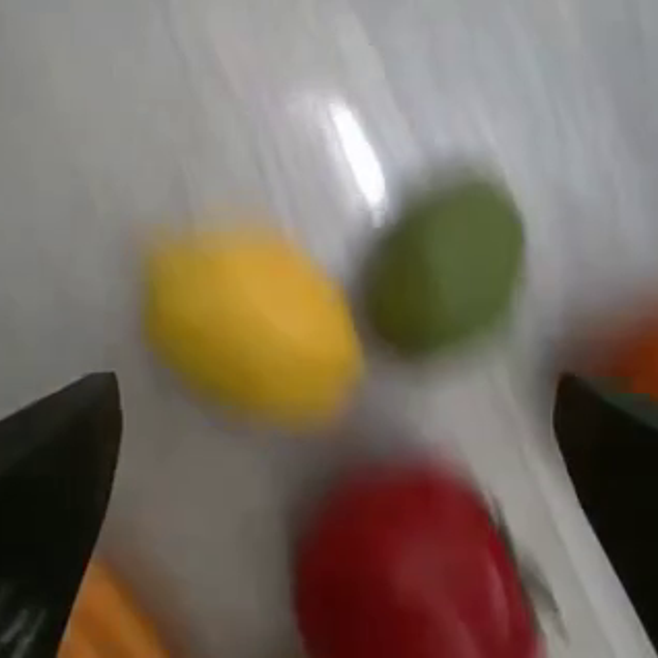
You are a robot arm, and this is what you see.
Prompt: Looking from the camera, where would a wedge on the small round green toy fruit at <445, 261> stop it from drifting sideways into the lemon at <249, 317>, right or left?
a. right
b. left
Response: b.

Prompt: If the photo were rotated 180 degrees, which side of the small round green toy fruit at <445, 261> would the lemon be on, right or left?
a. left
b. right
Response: b.

